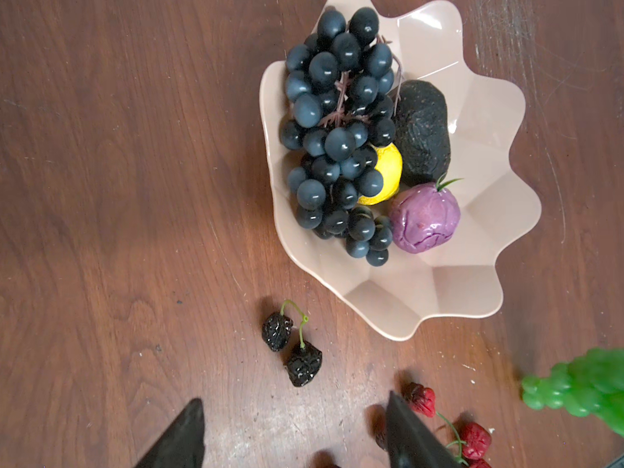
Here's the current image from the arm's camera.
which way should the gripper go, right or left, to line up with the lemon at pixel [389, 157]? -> right
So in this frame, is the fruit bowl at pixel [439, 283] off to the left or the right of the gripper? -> right
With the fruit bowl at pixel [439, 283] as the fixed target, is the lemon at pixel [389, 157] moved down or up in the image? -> down
